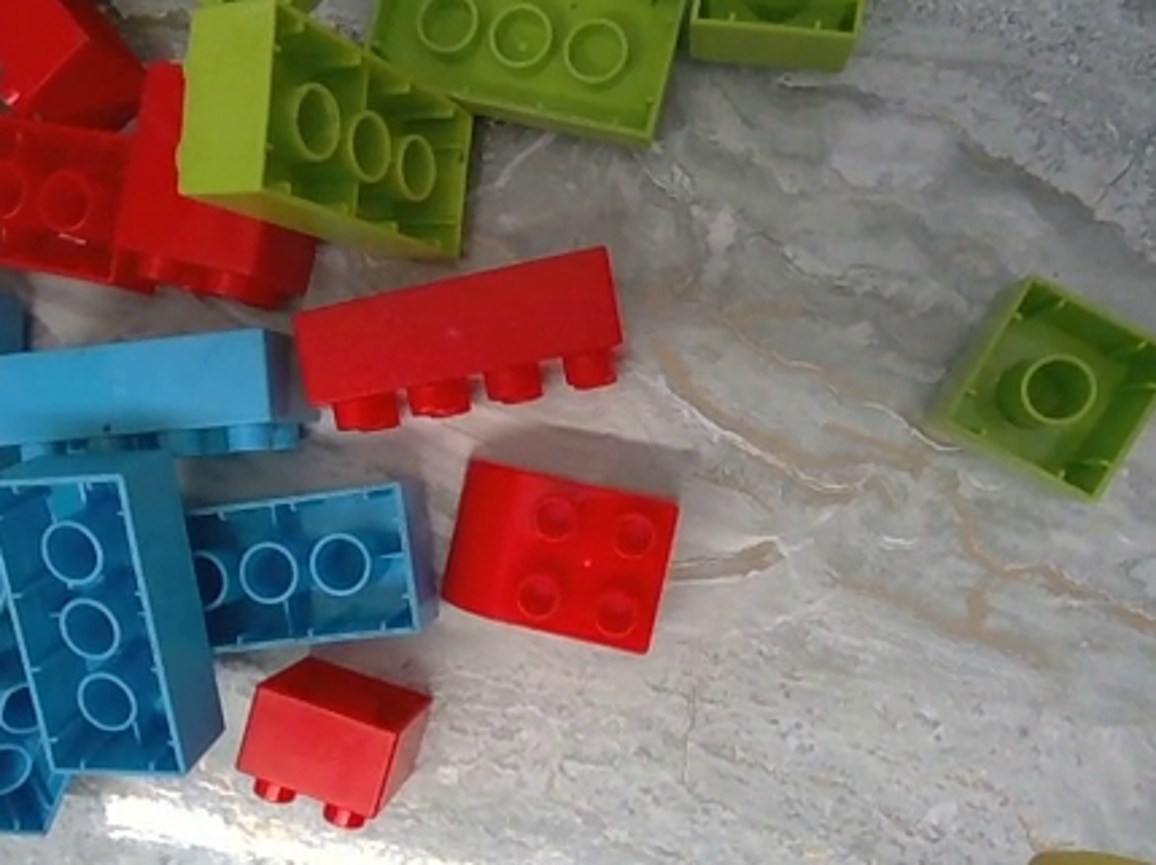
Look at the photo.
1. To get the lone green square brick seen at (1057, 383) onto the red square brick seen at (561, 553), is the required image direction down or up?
Down
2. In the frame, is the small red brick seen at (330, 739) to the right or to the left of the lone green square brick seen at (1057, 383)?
Left
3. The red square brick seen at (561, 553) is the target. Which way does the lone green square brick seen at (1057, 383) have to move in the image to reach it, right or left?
Left
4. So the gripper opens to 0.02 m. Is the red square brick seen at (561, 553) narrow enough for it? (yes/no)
No
